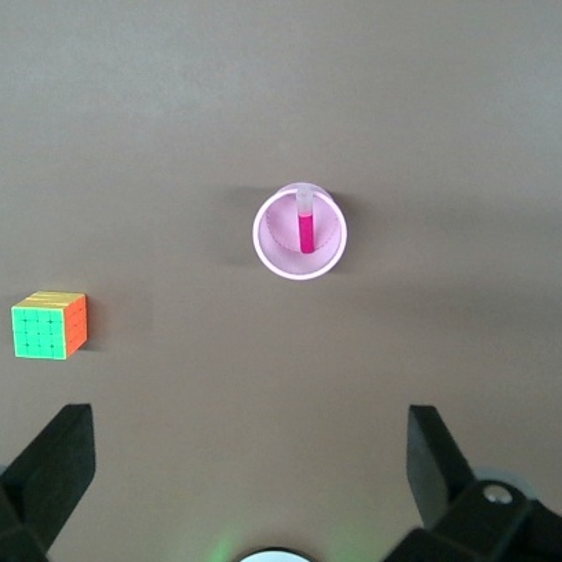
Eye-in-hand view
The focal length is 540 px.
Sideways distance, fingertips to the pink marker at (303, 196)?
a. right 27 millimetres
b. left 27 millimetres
a
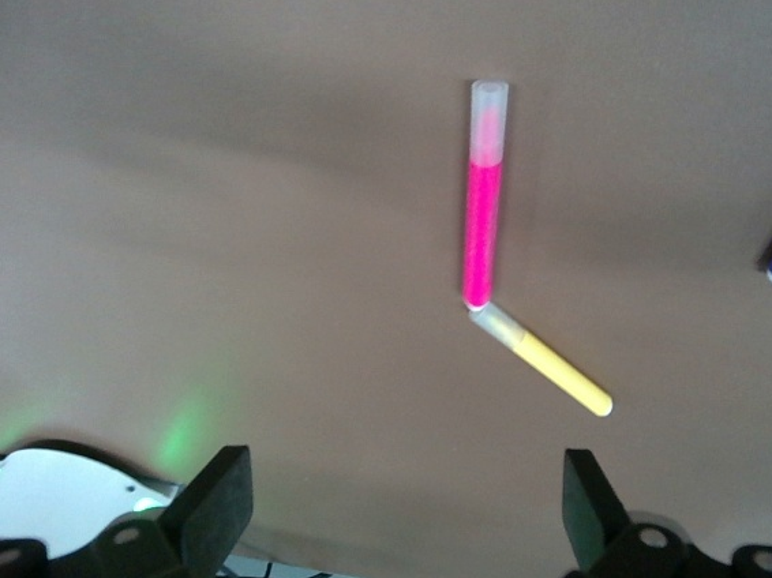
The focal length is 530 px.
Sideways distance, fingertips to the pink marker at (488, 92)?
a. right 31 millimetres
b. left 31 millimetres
a
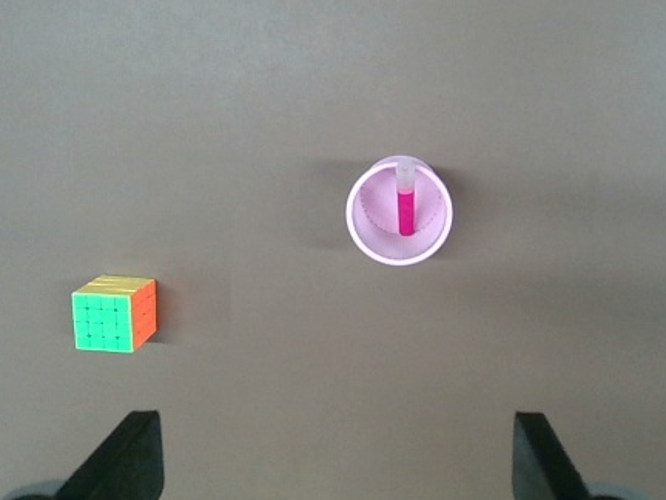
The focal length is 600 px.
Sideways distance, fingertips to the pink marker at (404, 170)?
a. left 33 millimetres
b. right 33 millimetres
b
